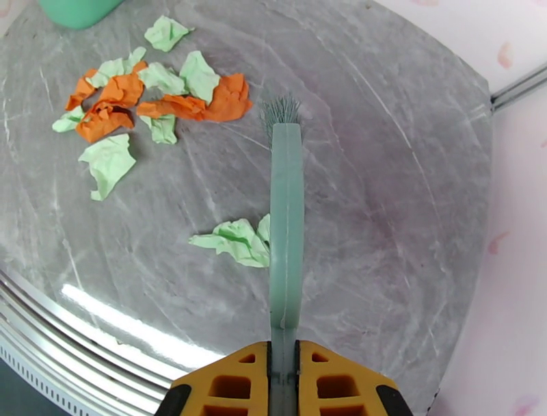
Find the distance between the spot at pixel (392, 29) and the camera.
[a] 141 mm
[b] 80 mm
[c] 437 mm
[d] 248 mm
c
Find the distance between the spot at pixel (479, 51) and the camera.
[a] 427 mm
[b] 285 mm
a
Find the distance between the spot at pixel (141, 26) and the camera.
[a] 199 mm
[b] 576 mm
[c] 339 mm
c
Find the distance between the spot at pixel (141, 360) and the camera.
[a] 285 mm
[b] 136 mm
a
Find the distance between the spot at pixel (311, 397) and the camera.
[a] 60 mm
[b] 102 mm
a
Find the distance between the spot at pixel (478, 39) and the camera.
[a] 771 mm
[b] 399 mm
b
